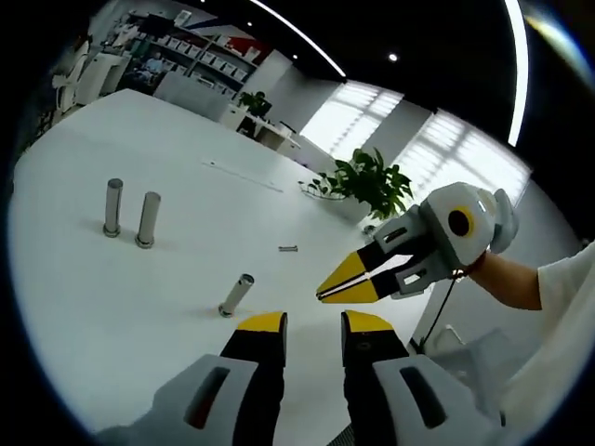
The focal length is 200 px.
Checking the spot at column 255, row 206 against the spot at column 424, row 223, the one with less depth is the spot at column 424, row 223.
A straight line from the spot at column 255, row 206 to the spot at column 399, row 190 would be 69 cm long.
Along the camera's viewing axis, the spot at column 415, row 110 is 239 cm out.
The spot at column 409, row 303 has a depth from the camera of 60 cm.
